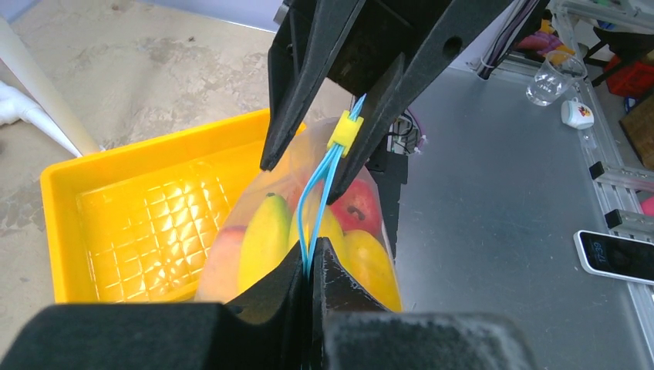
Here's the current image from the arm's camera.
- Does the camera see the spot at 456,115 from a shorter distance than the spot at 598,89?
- Yes.
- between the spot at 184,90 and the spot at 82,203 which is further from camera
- My answer is the spot at 184,90.
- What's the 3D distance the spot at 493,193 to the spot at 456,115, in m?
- Looks like 0.191 m.
